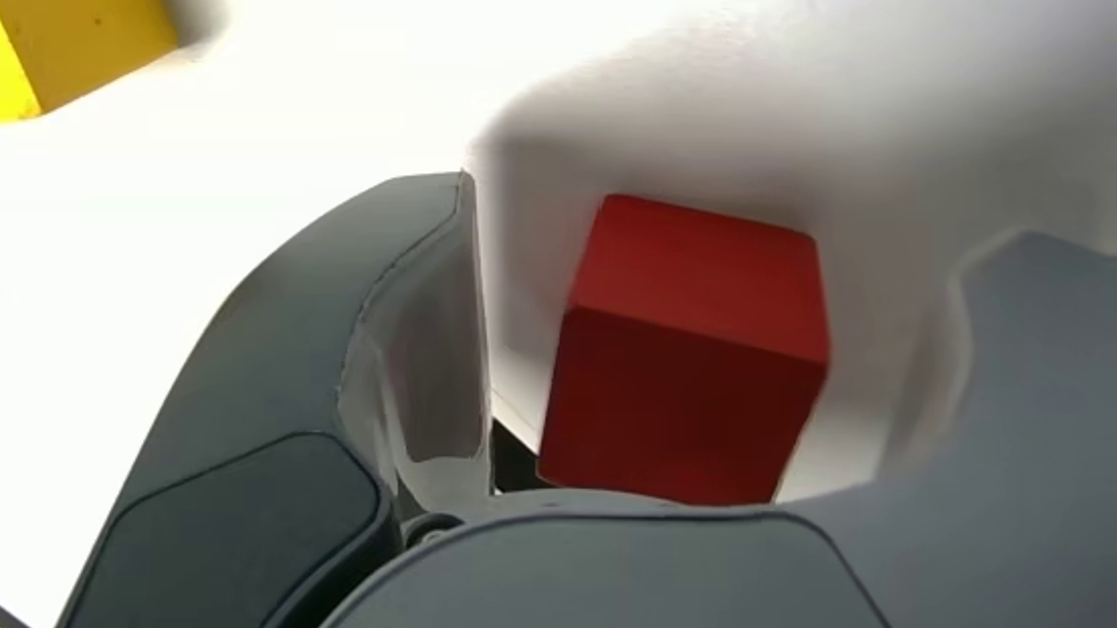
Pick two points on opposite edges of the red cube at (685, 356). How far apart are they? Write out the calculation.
True size ≈ 3.9 cm
Opposite edges: (561, 334), (823, 381)
Size in the image = sqrt((823 - 561)^2 + (381 - 334)^2) = 266 px
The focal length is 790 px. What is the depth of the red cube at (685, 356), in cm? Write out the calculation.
Distance = focal length * true size / size in the image = 790 * 3.9 / 266 = 11.6 cm
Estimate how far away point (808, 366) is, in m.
0.116
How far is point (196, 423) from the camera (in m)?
0.078
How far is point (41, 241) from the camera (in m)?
0.211
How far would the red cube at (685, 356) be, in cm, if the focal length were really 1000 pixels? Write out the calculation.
Distance = focal length * true size / size in the image = 1000 * 3.9 / 266 = 14.7 cm
